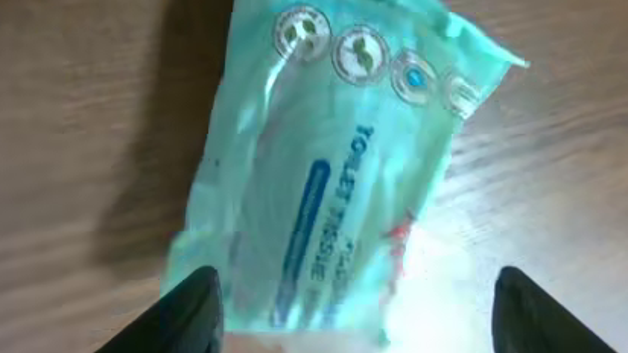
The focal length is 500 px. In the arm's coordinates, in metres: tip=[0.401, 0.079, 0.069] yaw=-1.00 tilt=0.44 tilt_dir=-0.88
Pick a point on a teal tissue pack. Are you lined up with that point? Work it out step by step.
Teal tissue pack: pixel (332, 169)
Spot straight below the gripper: (293, 208)
Error right in the picture ~ 0.010 m
Error up in the picture ~ 0.009 m
Picture right, in the arm's axes = (cos(yaw), sin(yaw)) = (cos(-1.00), sin(-1.00)) = (0.540, -0.841)
Picture up, in the arm's axes = (-sin(yaw), cos(yaw)) = (0.841, 0.540)
Move = error right * picture right + error up * picture up = 0.010 * (0.540, -0.841) + 0.009 * (0.841, 0.540) = (0.013, -0.004) m
Target = tip + move = (0.401, 0.079) + (0.013, -0.004) = (0.414, 0.075) m
Length of the move = sqrt(0.013**2 + (-0.004)**2) = 0.014 m
Lined up (within 0.02 m)? 0.014 < 0.02, so yes
